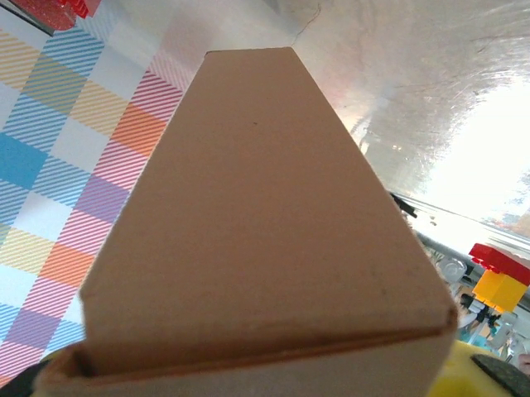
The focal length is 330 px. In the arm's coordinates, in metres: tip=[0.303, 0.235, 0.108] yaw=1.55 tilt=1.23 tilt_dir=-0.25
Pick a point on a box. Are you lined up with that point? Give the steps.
Box: at (260, 269)
Spot straight below the gripper: (457, 17)
Gap right in the image ≈ -0.015 m
Gap up in the image ≈ 0.044 m (measured parallel to the ground, though from here the point appears below the landing spot)
Image right, in the arm's axes = (cos(yaw), sin(yaw)) = (cos(1.55), sin(1.55)) = (0.021, 1.000)
Image up, in the arm's axes = (-sin(yaw), cos(yaw)) = (-1.000, 0.021)
Move = gap right × image right + gap up × image up = -0.015 × (0.021, 1.000) + 0.044 × (-1.000, 0.021) = (-0.044, -0.014) m
New position = tip + move = (0.303, 0.235) + (-0.044, -0.014) = (0.259, 0.221) m
Length of the move = √((-0.044)² + (-0.014)²) = 0.046 m
Lined up (within 0.02 m)? 0.046 ≥ 0.02, so no
